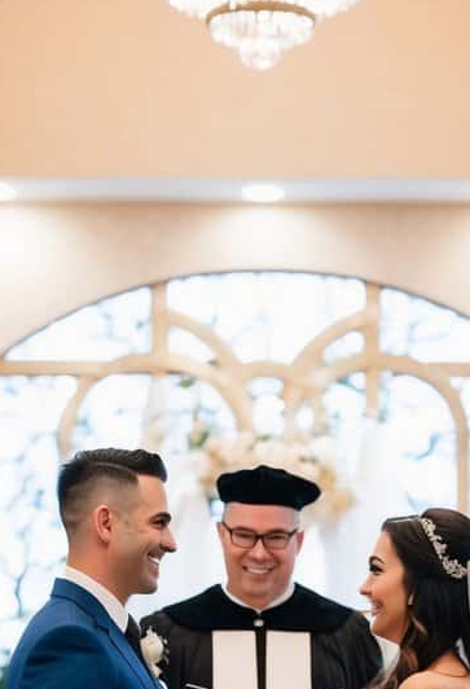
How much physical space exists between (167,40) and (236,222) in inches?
63.2

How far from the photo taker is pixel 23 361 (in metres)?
10.4

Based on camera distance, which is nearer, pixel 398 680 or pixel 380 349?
pixel 398 680

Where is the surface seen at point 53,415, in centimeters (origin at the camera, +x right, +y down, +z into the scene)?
(-99, 38, 1035)

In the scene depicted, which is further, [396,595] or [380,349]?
[380,349]

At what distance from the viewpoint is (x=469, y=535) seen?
4297 millimetres

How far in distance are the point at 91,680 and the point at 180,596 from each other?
5241 mm

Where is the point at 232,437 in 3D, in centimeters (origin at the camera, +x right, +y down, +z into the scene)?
(-1, 46, 944)

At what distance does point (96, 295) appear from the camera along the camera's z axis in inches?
406

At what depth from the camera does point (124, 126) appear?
29.2 feet

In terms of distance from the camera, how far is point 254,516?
5151 mm

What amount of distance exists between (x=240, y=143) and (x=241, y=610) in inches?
157

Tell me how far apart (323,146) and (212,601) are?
398 centimetres

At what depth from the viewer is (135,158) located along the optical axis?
8.89 meters

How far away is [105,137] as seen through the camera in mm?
8889

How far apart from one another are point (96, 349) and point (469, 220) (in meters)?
2.14

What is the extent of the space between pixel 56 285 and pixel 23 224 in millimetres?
369

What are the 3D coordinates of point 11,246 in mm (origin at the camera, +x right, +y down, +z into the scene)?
(-1207, -523, 10330)

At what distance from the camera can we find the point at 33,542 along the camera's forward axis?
33.5 feet

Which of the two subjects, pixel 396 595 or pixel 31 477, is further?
pixel 31 477

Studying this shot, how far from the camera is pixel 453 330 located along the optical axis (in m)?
10.3
